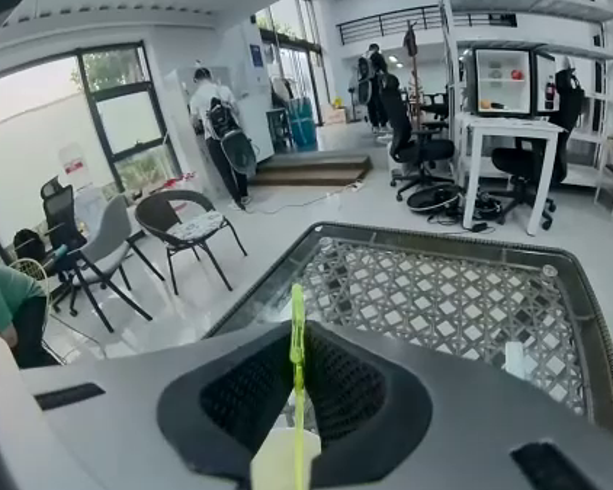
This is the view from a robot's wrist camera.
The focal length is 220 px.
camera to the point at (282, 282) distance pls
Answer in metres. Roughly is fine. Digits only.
0.5
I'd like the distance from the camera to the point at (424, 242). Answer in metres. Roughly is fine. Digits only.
0.4
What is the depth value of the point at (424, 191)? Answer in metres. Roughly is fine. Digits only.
1.7
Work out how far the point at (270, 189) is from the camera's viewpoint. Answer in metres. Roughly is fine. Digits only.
2.8
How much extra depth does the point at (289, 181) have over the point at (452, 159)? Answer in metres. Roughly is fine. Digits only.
0.8
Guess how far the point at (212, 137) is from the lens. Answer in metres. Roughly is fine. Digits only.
2.0
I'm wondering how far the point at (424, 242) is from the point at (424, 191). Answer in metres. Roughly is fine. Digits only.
1.5
